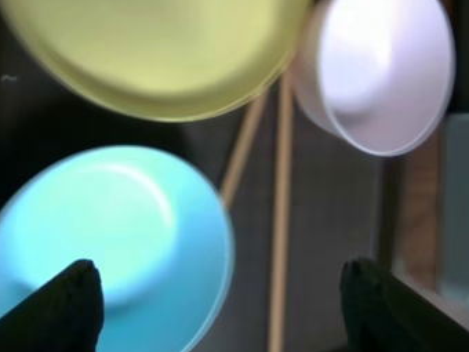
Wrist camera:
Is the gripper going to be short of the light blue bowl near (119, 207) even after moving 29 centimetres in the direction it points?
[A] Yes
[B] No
B

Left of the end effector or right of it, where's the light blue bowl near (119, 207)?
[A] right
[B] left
B

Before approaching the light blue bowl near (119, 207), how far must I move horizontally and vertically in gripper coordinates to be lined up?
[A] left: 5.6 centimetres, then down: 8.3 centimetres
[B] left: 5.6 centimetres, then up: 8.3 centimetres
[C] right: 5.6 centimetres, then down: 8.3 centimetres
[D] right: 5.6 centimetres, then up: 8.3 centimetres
A

